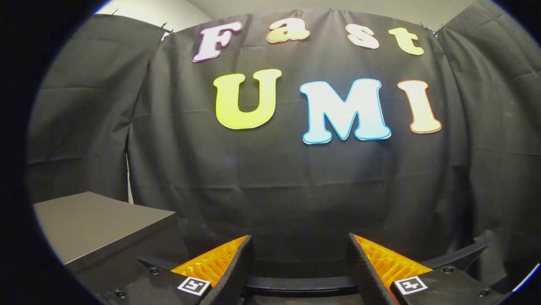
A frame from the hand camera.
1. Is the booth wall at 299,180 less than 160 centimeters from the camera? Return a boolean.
True
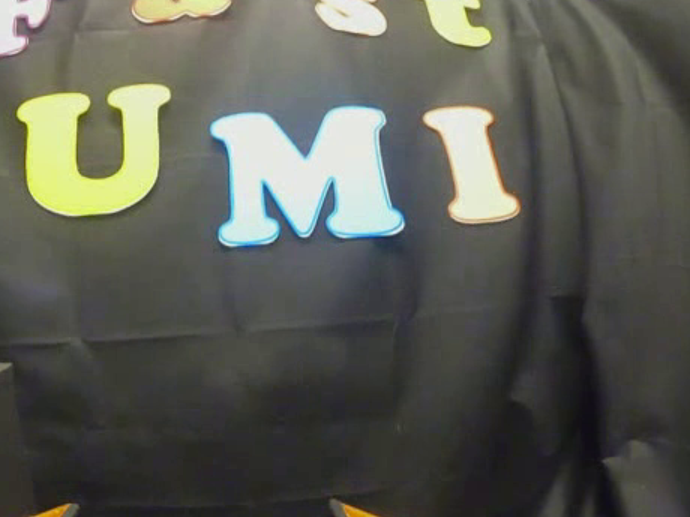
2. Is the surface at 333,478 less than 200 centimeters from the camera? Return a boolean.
True
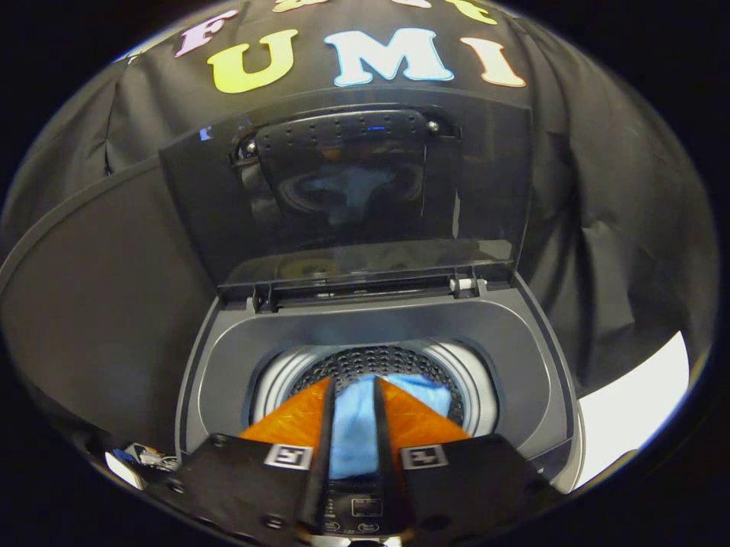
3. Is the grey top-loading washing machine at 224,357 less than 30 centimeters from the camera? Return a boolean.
True
